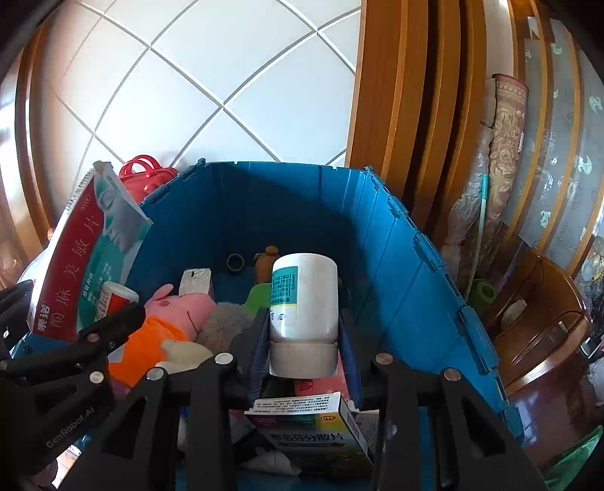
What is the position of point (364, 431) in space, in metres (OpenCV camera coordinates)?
(0.064, 0.180, 0.181)

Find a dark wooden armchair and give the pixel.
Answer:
[543, 321]

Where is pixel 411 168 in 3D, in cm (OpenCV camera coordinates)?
(38.4, -30.3, 70.7)

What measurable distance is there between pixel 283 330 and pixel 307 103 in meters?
0.79

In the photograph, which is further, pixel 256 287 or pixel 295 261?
pixel 256 287

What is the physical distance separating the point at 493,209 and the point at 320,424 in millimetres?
1087

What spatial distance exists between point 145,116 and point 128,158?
18.9 cm

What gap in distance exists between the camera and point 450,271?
96.3 centimetres

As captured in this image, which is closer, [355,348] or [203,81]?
[355,348]

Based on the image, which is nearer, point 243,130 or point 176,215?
point 176,215

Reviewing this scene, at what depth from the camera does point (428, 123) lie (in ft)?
1.99

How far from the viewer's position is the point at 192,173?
42.5cm

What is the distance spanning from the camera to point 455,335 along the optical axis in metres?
0.16

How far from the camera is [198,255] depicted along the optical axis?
467 mm

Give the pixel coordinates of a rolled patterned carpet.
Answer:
(505, 151)

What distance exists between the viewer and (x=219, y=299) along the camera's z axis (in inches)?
21.16

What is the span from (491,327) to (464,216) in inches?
19.60

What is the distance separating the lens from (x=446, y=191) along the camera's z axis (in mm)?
745

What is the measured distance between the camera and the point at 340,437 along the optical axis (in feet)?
0.47
